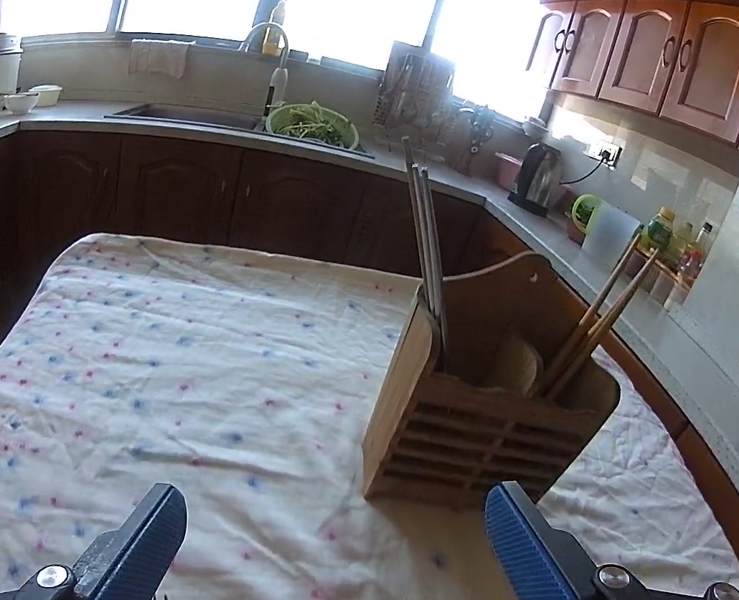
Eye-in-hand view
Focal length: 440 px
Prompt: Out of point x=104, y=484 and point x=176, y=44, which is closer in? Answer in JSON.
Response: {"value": "point x=104, y=484"}

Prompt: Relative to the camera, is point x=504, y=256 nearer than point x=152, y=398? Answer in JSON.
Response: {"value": false}

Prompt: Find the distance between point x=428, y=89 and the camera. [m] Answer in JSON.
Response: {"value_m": 1.47}

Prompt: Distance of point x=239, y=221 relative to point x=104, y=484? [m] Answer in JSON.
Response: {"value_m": 1.07}

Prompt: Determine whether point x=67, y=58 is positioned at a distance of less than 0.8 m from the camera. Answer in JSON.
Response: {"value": false}

